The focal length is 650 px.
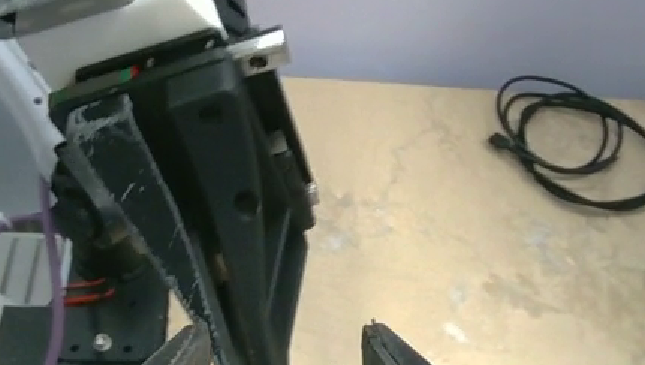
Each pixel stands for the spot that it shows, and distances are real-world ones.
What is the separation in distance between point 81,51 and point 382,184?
493 mm

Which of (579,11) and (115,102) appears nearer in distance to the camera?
(115,102)

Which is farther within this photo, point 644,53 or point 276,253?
point 644,53

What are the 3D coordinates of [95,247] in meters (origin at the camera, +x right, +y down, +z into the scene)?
(-0.179, 0.051, 0.501)

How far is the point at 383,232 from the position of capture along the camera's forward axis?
63.1 centimetres

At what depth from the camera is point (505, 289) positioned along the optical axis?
24.04 inches

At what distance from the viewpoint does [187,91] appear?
7.60 inches

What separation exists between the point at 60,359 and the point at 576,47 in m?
0.67

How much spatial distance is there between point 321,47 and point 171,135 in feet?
1.87

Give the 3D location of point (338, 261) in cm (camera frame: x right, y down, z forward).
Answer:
(1.4, 7.3, 60.1)

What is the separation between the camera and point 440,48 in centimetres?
77.8

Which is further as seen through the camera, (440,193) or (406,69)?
(406,69)

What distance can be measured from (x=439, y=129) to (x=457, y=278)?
0.648 ft

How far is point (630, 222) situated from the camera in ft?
2.28

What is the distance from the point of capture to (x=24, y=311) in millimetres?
506

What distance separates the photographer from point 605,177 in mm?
731

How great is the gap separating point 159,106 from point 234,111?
0.99 inches

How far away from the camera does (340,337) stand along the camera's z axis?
1.805 feet

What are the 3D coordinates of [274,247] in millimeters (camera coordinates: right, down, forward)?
(-18, 24, 240)

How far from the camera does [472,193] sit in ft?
2.24

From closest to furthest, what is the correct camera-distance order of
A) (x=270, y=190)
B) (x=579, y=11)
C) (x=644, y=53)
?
(x=270, y=190) → (x=579, y=11) → (x=644, y=53)

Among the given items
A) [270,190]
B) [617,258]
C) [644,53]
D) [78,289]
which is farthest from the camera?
[644,53]

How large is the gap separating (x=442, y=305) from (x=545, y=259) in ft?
0.42
